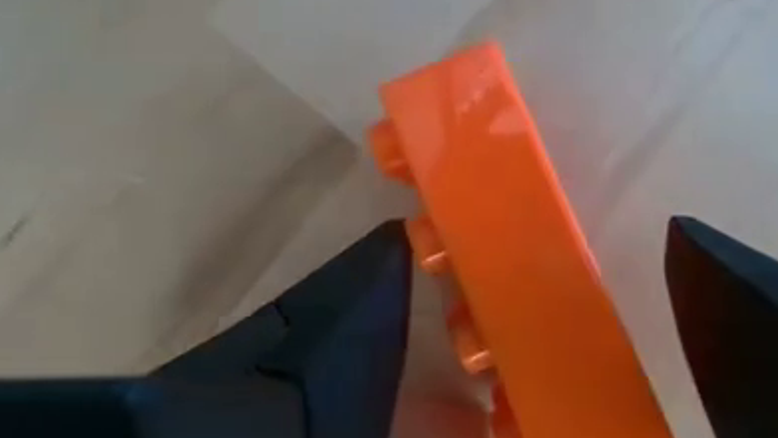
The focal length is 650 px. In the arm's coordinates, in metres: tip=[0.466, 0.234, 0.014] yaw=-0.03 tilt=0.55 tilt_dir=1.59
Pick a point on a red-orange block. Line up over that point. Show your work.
Red-orange block: pixel (520, 295)
Where the gripper would land: (546, 245)
Error right in the image ≈ -0.005 m
Error up in the image ≈ -0.008 m
Image right, in the arm's axes = (cos(yaw), sin(yaw)) = (cos(-0.03), sin(-0.03)) = (1.000, -0.030)
Image up, in the arm's axes = (-sin(yaw), cos(yaw)) = (0.030, 1.000)
Move = error right × image right + error up × image up = -0.005 × (1.000, -0.030) + (-0.008) × (0.030, 1.000) = (-0.005, -0.008) m
Goal = tip + move = (0.466, 0.234) + (-0.005, -0.008) = (0.461, 0.226) m
Distance to move = √((-0.005)² + (-0.008)²) = 0.009 m
Already lined up (within 0.02 m)? 0.009 < 0.02, so yes
